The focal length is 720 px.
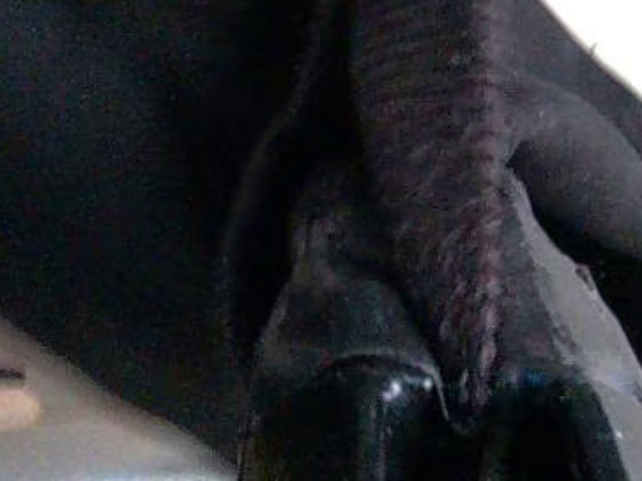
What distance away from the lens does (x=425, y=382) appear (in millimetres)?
57

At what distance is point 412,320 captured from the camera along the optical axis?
6.0cm

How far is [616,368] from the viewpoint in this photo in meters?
0.058

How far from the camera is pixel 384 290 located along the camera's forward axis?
0.201ft

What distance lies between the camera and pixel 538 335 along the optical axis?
5.8 cm

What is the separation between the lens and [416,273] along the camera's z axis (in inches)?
2.44

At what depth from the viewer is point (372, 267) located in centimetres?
6.3

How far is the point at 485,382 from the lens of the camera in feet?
0.189

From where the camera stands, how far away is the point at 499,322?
0.193 ft
